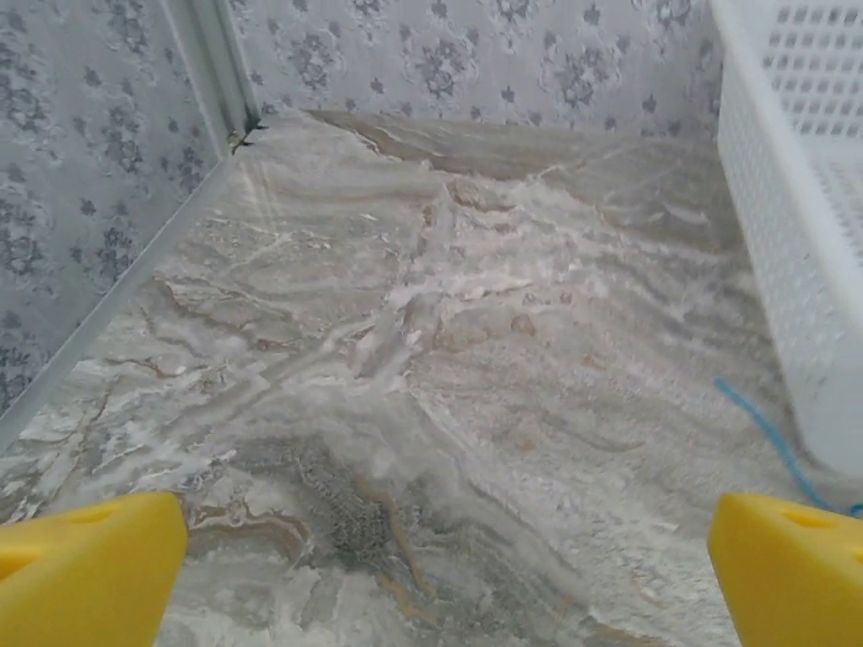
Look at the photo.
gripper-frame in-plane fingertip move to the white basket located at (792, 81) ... right 248 mm, up 67 mm
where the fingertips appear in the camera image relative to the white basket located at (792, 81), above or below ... below
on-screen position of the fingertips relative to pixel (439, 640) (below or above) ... above
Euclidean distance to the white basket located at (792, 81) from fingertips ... 431 mm
